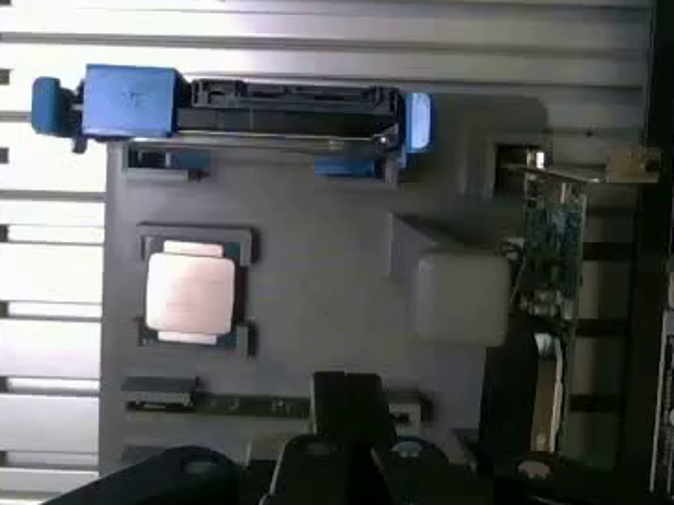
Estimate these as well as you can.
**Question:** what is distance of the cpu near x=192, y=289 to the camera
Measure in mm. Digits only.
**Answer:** 352

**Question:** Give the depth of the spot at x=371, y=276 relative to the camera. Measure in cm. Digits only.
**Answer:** 36.9

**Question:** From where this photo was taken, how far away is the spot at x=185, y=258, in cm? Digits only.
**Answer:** 35.0

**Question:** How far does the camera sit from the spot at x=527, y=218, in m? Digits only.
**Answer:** 0.339

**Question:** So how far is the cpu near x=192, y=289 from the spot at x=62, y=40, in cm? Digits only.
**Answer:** 14.3

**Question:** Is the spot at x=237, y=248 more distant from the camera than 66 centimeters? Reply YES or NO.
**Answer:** NO.

